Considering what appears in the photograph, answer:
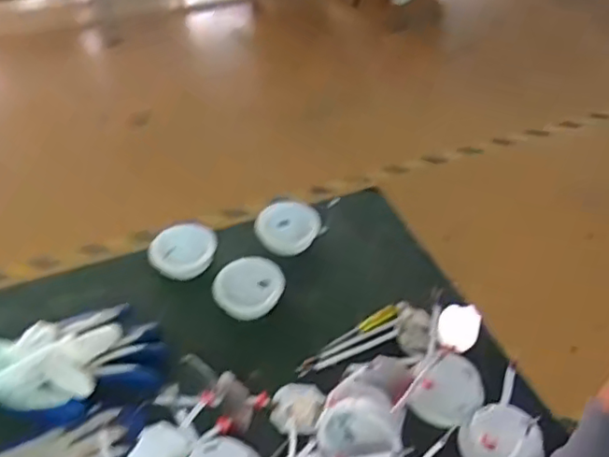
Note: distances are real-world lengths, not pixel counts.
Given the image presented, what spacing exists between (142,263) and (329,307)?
22.8 cm

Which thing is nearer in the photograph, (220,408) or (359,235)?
(220,408)

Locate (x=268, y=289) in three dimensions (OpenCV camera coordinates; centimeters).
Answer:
(-4.0, 6.8, 68.2)

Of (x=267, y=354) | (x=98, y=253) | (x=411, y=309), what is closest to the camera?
(x=411, y=309)

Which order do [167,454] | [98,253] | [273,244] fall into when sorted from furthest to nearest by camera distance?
[98,253], [273,244], [167,454]

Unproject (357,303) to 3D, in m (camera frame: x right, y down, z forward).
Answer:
(0.063, 0.089, 0.726)

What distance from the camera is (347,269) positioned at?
733 millimetres

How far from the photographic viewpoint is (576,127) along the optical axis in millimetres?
2660

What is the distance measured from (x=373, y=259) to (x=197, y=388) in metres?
0.27

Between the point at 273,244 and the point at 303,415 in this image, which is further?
the point at 273,244

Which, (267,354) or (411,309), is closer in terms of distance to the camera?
(411,309)

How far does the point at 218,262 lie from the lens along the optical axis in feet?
2.38

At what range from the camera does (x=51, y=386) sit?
1.849ft

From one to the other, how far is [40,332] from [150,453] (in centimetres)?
18.0

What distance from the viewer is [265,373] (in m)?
0.81

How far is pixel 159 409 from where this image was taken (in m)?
0.58

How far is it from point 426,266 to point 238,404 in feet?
0.98

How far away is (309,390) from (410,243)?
255 mm

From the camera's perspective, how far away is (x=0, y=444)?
56.5cm

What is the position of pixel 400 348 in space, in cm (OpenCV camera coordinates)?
(9.7, 12.1, 62.1)

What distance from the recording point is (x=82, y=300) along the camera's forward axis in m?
0.70

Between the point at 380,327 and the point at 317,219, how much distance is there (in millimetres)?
171

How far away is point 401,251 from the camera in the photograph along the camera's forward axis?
0.75m
